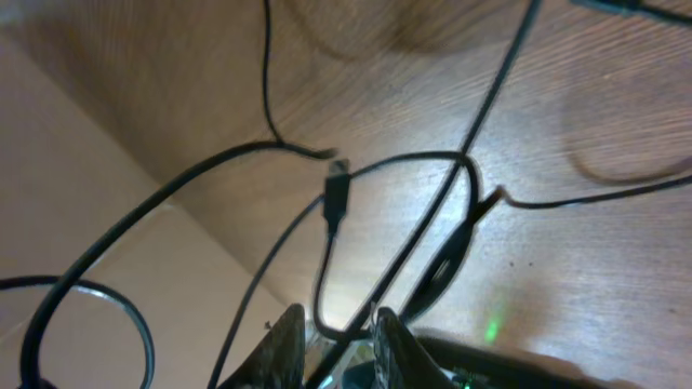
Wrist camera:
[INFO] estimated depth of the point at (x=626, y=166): 16 centimeters.
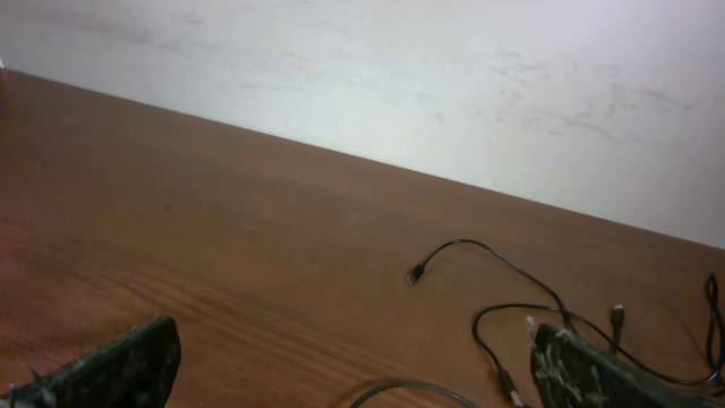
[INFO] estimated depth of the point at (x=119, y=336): 28 centimeters.
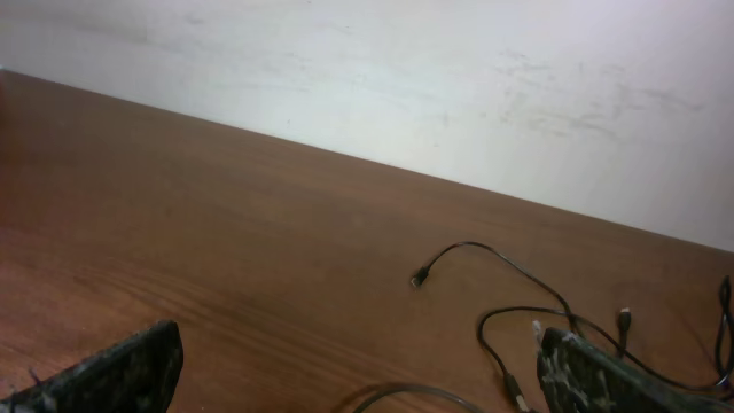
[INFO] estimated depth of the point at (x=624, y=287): 42 centimeters.
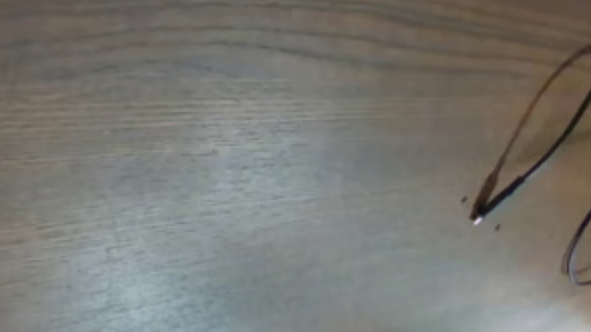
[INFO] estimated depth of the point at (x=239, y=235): 30 centimeters.
